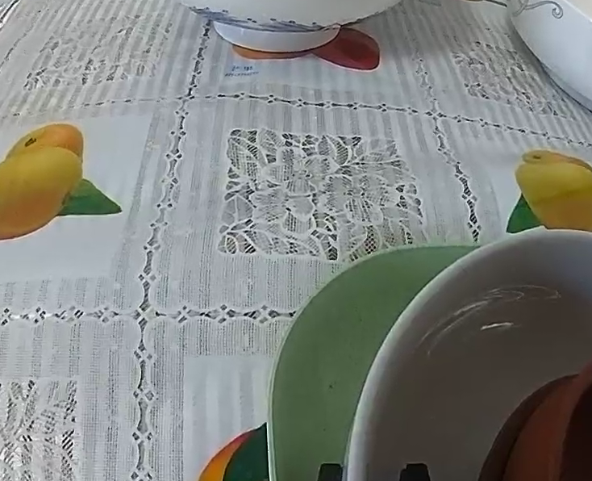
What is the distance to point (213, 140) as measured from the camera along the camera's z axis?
217 millimetres

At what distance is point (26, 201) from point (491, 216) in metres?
0.198

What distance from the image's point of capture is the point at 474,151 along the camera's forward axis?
9.02 inches

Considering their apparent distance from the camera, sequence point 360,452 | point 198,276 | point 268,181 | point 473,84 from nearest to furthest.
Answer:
point 360,452 → point 198,276 → point 268,181 → point 473,84

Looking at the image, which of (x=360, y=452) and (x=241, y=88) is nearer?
(x=360, y=452)

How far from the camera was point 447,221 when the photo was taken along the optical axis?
19.6cm

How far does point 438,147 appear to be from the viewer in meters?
0.228

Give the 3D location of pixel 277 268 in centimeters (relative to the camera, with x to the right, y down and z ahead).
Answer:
(-0.7, 1.0, 18.0)

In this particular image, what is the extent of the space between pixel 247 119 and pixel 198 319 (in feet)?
0.339

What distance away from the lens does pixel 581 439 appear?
3.90 inches

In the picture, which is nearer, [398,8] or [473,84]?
[473,84]

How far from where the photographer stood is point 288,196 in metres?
0.200

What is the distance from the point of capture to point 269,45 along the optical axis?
0.261m

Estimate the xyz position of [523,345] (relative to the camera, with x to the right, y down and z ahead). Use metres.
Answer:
(0.059, 0.026, 0.117)

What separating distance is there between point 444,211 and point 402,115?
6.5 cm

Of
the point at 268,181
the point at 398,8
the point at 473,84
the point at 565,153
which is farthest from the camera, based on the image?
the point at 398,8

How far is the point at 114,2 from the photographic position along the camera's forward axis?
294mm

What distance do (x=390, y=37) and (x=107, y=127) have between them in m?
0.174

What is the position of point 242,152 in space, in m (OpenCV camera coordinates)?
(-0.024, -0.038, 0.214)

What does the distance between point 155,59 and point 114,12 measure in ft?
0.242

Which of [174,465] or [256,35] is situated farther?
[256,35]

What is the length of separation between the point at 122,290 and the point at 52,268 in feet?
0.106

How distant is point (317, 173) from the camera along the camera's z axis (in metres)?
0.210
